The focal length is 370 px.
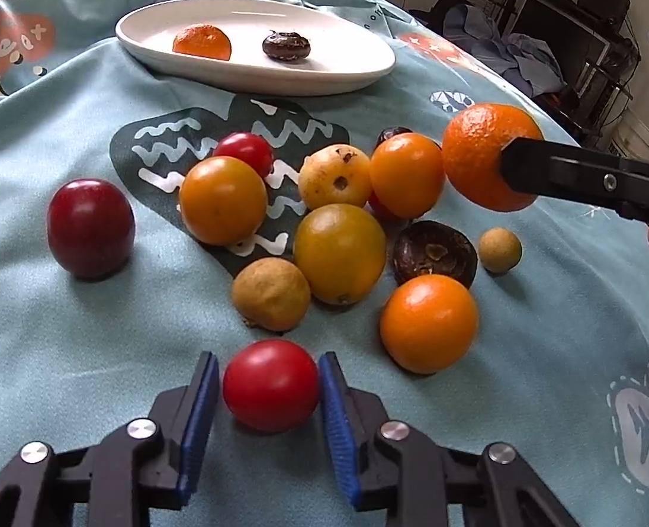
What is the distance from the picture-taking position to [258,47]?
30.1cm

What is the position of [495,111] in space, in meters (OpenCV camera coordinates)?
(0.065, -0.055, 0.116)

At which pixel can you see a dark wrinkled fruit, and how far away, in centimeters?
[286, 45], 27.3 centimeters

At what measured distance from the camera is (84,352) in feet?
0.355

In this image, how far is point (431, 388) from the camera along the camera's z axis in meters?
0.140

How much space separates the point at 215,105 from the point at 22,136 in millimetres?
131

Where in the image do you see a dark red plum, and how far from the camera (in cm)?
(90, 228), 11.3 cm

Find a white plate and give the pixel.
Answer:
(326,71)

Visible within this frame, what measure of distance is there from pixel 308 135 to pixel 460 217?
10.7cm

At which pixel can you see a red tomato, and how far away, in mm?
(271, 385), 102 mm

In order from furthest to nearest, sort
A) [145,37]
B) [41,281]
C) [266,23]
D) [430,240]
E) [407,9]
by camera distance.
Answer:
[407,9] > [266,23] > [145,37] > [430,240] > [41,281]

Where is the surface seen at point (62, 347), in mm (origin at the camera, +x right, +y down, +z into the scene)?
(-95, 31, 106)

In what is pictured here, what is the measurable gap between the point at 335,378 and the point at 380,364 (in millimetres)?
42

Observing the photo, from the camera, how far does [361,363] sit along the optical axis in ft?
0.454

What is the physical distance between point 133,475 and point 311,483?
69 mm

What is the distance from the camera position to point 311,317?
147mm

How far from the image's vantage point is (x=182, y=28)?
29.7 cm

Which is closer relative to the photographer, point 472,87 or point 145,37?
point 145,37

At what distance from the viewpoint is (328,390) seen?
10.3 centimetres

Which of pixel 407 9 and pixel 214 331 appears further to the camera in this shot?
pixel 407 9

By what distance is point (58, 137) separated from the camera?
16.7cm
